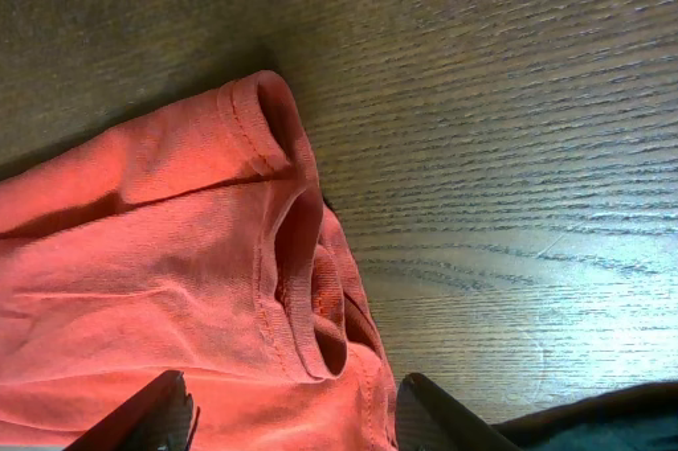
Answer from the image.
Query: The gripper needs to line up with the cloth near 150,258; what side-to-side move does that take?
(A) left 0.054 meters
(B) right 0.054 meters
Result: (A)
Query: How much reach is still needed along the approach axis to get level with the cloth near 150,258?
(A) 0.073 meters
(B) 0.143 meters
Result: (A)
